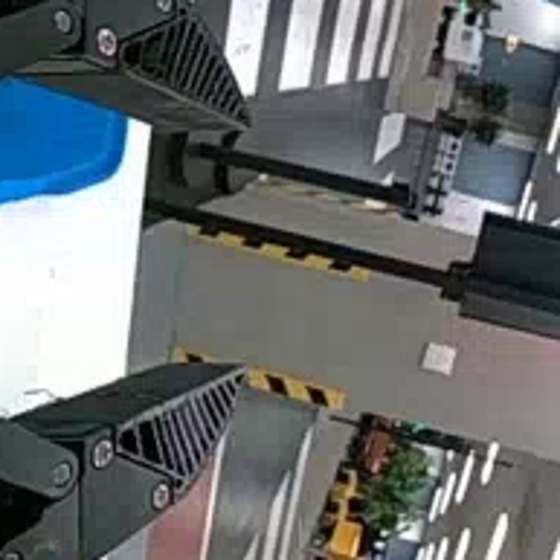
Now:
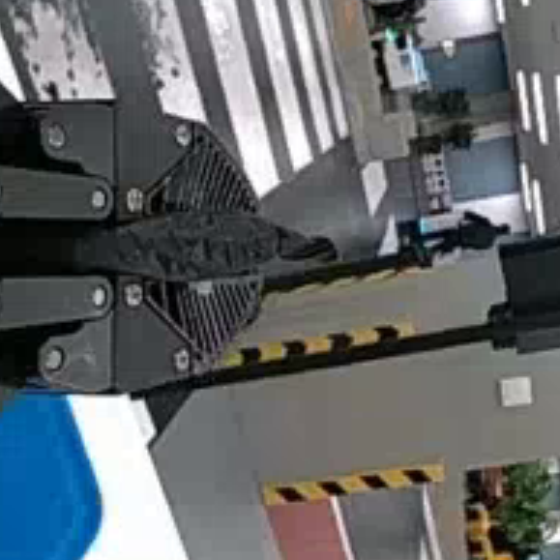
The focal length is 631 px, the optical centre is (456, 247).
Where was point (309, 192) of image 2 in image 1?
[328, 110]
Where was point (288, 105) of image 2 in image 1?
[345, 25]
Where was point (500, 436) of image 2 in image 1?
[407, 393]
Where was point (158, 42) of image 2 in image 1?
out of view
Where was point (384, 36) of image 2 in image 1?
[458, 6]
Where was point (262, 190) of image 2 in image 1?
[287, 84]
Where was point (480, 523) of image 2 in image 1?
[345, 488]
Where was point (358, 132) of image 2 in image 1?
[396, 79]
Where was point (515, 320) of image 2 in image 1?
[469, 280]
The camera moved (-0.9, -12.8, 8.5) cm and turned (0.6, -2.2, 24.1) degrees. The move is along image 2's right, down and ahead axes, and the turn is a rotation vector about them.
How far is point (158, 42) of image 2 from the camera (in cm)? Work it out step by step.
Same point in image 1: out of view, so can't triangulate
Depth by eye ≈ 247.2 cm
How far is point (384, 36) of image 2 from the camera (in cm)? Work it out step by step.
Same point in image 1: (458, 6)
Lens distortion: small
Corrected for the turn = (458, 6) rotated by (-0.6, 2.2, -24.1) degrees = (385, 29)
Shift in y = 29 − 36 = -7 px, too small to triangulate
Depth by eye ≈ 910.1 cm
